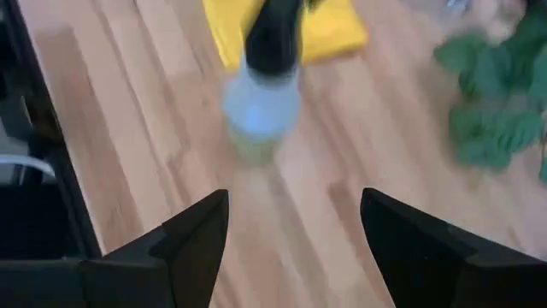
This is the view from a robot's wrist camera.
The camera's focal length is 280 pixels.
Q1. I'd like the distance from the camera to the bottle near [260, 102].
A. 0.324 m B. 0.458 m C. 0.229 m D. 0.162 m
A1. C

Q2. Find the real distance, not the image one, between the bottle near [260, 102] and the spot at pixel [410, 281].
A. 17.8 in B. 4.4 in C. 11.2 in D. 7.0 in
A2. D

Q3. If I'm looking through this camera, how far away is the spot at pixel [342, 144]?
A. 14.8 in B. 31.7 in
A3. A

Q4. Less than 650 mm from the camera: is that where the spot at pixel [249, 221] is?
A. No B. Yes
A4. B

